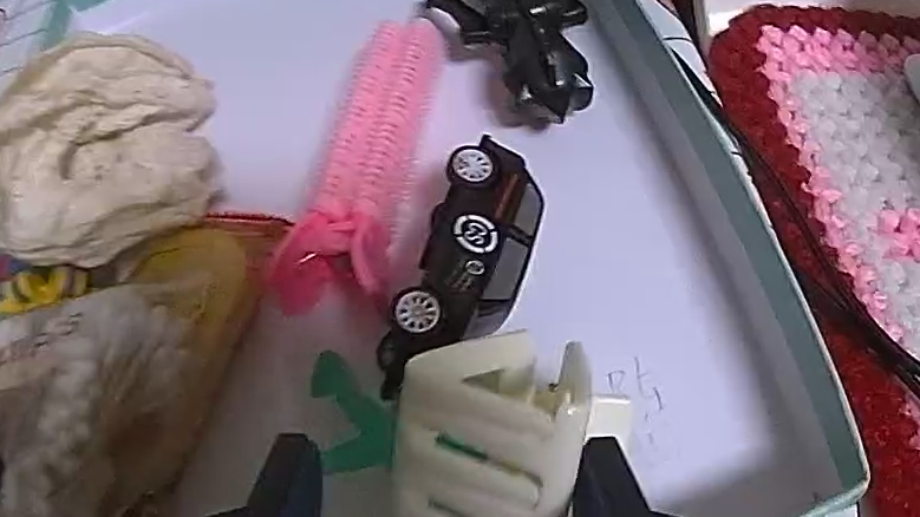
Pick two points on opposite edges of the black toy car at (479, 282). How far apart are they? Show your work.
Real size ~ 2.5 cm
Endpoints: (421, 259), (515, 297)
Apparent size = sqrt((515 - 421)**2 + (297 - 259)**2) = 101 px
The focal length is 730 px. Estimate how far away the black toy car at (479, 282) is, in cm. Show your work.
Depth = focal length * real size / apparent size = 730 * 2.5 / 101 = 18.1 cm
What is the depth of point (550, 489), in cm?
10.9
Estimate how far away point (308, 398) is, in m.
0.195
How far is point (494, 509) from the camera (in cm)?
11.2
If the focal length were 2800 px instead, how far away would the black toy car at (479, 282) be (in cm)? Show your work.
Depth = focal length * real size / apparent size = 2800 * 2.5 / 101 = 69.3 cm
